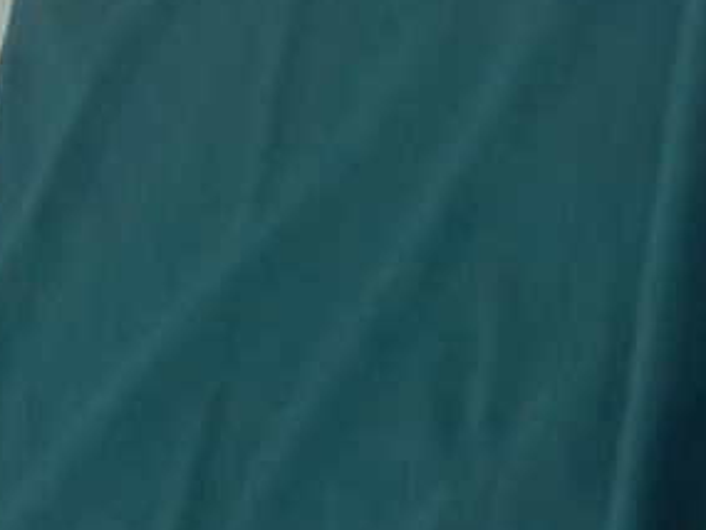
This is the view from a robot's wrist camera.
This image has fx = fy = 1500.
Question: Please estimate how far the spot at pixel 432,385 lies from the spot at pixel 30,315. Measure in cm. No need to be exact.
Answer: 19 cm

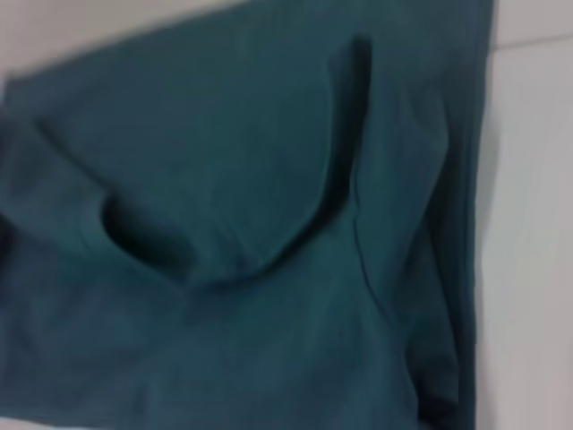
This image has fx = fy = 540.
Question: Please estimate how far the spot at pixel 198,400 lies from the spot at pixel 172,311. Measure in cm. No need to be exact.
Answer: 6 cm

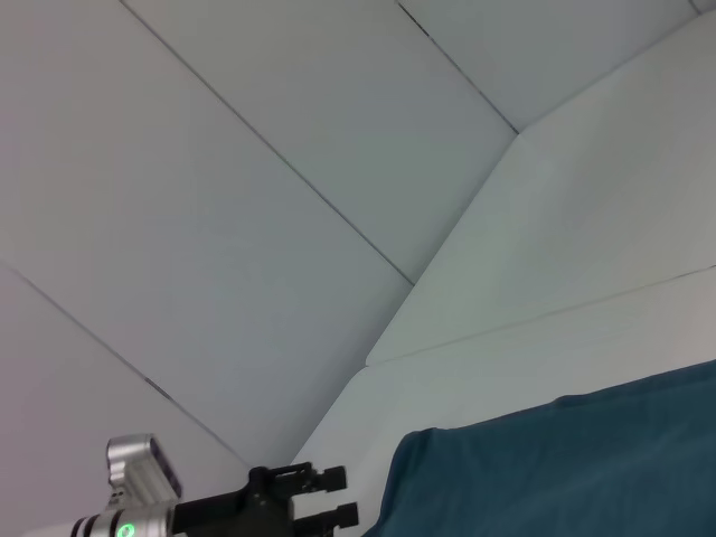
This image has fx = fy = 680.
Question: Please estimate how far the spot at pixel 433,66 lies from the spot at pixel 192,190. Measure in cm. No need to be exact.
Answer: 52 cm

